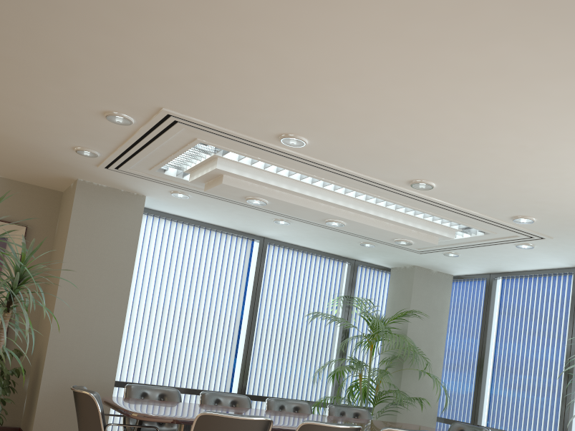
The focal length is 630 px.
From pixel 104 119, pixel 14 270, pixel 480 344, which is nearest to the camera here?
pixel 14 270

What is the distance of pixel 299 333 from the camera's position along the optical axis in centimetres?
936

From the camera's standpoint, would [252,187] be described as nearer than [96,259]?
Yes

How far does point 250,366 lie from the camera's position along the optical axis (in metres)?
8.94

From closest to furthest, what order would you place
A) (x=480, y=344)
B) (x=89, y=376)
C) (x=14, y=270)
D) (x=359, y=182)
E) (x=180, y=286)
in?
(x=14, y=270)
(x=359, y=182)
(x=89, y=376)
(x=180, y=286)
(x=480, y=344)

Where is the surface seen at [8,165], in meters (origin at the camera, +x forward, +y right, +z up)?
(7.25, -3.07, 0.54)

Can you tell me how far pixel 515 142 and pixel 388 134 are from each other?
894 mm

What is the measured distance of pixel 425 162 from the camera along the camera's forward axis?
5.12 metres

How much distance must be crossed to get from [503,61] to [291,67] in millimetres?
1213

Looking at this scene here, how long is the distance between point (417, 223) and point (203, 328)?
346cm

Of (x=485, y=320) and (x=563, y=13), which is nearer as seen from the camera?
(x=563, y=13)

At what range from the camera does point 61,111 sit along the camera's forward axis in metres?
5.28

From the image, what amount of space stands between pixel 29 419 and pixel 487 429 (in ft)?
17.5

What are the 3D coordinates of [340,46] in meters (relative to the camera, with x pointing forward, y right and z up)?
(3.58, 0.29, 0.91)

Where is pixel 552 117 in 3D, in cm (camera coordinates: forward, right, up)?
(399, 165, 61)

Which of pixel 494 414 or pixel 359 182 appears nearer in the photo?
pixel 359 182

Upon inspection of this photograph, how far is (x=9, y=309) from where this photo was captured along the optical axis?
3387 millimetres

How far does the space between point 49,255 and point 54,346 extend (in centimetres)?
143

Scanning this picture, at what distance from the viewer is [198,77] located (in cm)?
425

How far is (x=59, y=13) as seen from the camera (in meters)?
3.73

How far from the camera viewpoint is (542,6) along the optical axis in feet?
9.65

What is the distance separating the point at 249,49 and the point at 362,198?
9.81 feet

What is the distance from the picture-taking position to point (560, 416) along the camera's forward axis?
301 inches
